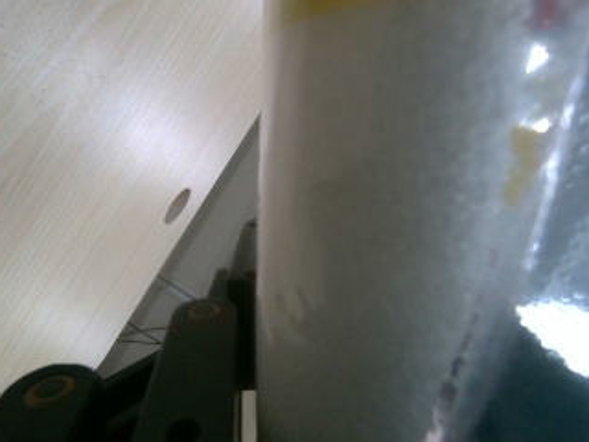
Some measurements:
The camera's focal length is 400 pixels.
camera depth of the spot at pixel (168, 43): 24.0 cm
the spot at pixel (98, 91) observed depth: 20.9 cm
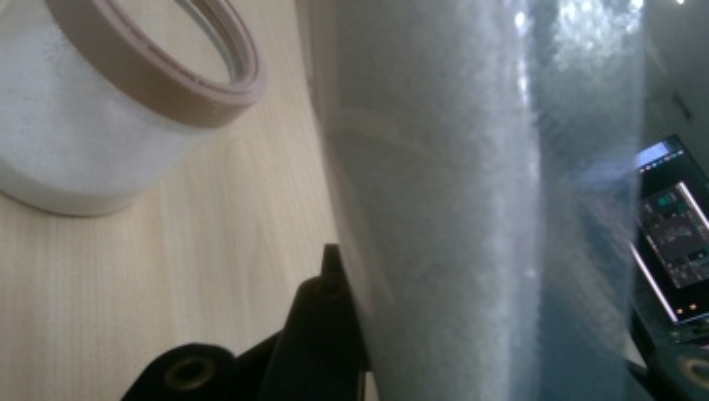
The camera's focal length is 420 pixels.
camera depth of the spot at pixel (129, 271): 18.9 cm
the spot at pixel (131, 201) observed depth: 19.7 cm
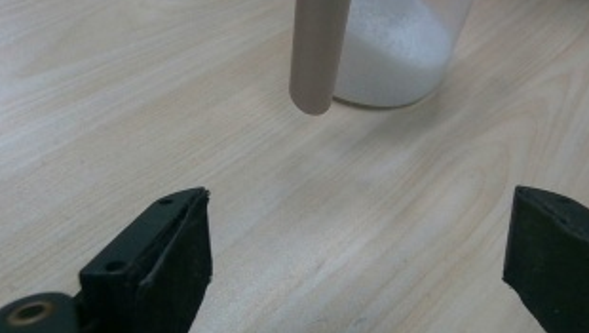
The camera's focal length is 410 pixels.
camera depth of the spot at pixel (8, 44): 21.3 cm
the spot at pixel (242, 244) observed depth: 14.8 cm
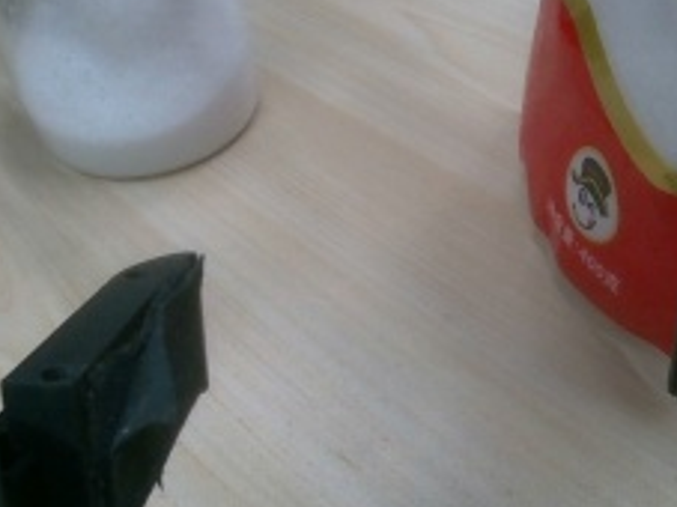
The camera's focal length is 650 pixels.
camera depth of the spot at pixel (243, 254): 19.4 cm
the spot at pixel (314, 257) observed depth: 19.1 cm
